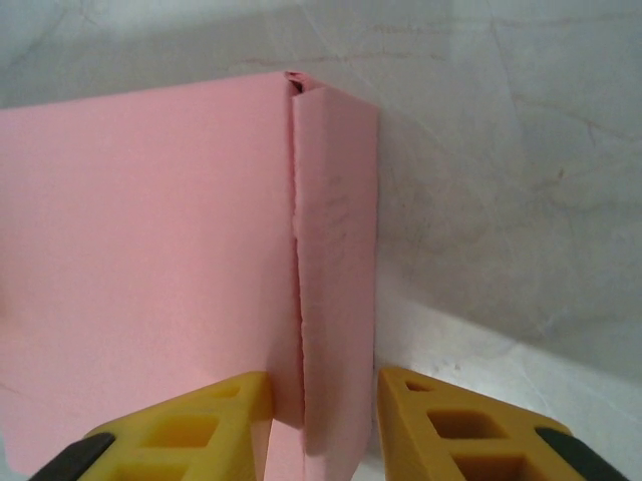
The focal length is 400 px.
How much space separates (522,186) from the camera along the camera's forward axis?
9.6 cm

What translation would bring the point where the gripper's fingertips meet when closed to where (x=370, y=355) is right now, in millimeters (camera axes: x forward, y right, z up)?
(26, 15, 1)

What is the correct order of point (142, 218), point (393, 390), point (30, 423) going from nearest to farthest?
point (393, 390) → point (142, 218) → point (30, 423)

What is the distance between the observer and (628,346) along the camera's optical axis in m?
0.093

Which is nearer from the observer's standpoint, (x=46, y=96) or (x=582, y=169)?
(x=582, y=169)

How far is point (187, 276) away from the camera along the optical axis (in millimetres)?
97

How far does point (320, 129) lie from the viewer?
0.076 m

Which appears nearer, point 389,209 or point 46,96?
point 389,209

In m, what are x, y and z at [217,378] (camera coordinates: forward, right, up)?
(0.099, -0.025, -0.035)

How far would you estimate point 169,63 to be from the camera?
0.136 meters

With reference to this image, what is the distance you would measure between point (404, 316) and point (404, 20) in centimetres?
8.1

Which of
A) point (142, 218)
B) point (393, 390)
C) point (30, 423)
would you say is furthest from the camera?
point (30, 423)

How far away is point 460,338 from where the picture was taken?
11.0 centimetres

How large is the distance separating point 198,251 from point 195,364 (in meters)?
0.031

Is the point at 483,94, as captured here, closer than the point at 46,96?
Yes

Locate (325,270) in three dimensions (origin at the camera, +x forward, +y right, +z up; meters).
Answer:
(0.082, 0.002, -0.006)

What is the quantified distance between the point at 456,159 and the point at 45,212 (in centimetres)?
11.9

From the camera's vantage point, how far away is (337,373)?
9.4 cm

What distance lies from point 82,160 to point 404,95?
0.087 metres

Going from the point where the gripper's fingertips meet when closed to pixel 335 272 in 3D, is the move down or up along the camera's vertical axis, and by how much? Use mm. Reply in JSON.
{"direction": "up", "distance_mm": 28}

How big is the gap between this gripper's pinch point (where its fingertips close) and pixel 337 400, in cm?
0.6

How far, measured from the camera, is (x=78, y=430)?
0.135 m

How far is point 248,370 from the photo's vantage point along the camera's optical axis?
9.4 cm

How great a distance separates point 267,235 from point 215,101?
30mm

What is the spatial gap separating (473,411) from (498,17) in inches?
3.42

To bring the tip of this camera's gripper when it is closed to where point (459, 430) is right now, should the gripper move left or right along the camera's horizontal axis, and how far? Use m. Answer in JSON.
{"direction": "right", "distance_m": 0.025}

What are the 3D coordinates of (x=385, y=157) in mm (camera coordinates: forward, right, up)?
(109, 19, 23)
